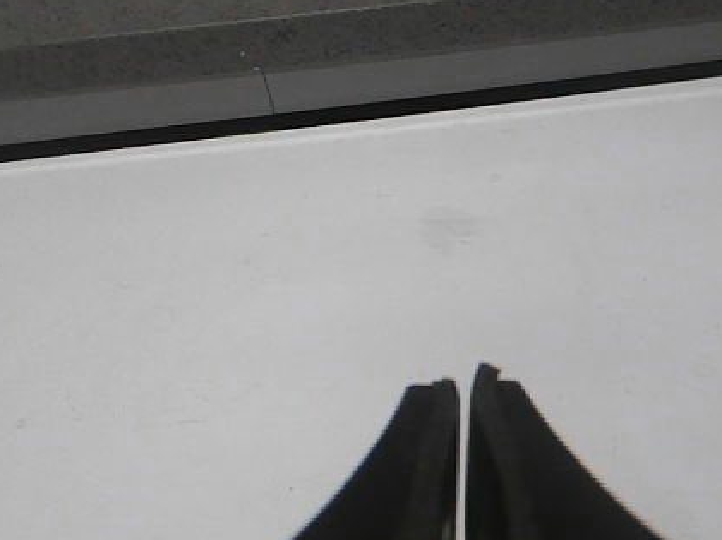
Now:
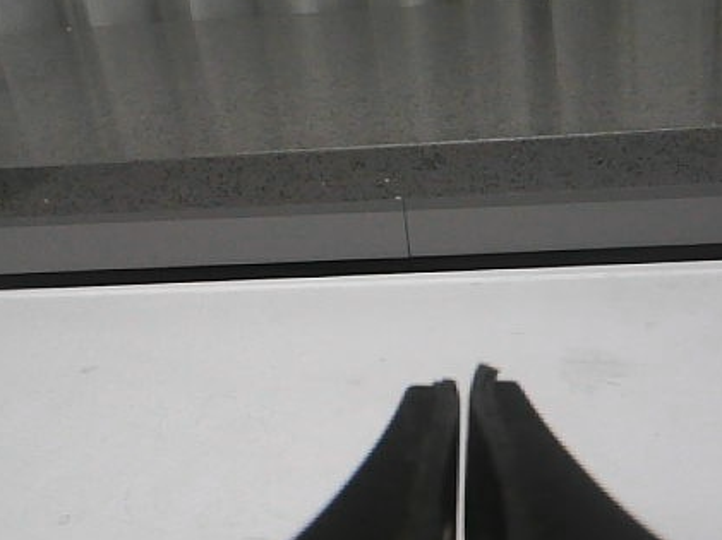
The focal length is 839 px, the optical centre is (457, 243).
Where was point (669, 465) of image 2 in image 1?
[509, 317]
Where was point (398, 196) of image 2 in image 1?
[256, 66]
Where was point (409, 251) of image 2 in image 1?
[272, 108]
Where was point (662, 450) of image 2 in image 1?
[504, 304]
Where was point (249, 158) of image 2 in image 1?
[100, 42]
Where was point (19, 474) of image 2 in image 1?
out of view
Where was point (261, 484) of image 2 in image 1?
[183, 371]
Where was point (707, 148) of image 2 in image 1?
[538, 6]
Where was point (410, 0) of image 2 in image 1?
out of view
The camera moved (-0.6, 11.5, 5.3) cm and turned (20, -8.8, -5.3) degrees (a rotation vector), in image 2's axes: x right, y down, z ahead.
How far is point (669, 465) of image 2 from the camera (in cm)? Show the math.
Same point in image 1: (509, 317)
Lens distortion: small
With the camera's turn undone = (509, 317) rotated by (-20, 8.8, 5.3) degrees = (631, 652)
Disparity in y = 652 - 465 = 187 px
Pixels from centre = 652 - 243 = 409 px
Depth = (focal length * move down - pixels from centre * move ahead) / disparity = (839 * 11.5 - 409 * 5.3) / 187 = (9648.5 - 2167.7) / 187 = 7480.8 / 187 = 40.0 cm
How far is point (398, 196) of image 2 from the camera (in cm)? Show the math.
Same point in image 1: (256, 66)
Lens distortion: small
With the camera's turn undone = (256, 66) rotated by (-20, 8.8, 5.3) degrees = (394, 352)
Disparity in y = 352 - 196 = 156 px
Pixels from centre = 352 - 243 = 109 px
Depth = (focal length * move down - pixels from centre * move ahead) / disparity = (839 * 11.5 - 109 * 5.3) / 156 = (9648.5 - 577.7) / 156 = 9070.8 / 156 = 58.1 cm
